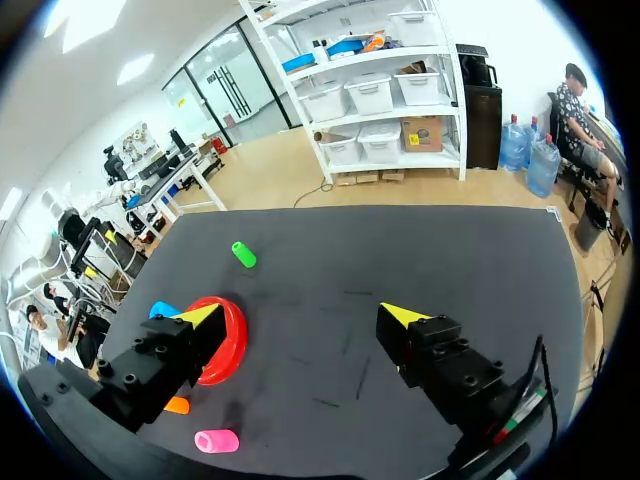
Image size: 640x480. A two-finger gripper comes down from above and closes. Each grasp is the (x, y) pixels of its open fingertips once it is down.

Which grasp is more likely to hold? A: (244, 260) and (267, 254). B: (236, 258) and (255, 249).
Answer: B

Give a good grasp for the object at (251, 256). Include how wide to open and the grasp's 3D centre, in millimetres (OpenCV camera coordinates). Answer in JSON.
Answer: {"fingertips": [[237, 264], [254, 247]], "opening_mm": 47, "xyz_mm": [-121, 45, 401]}

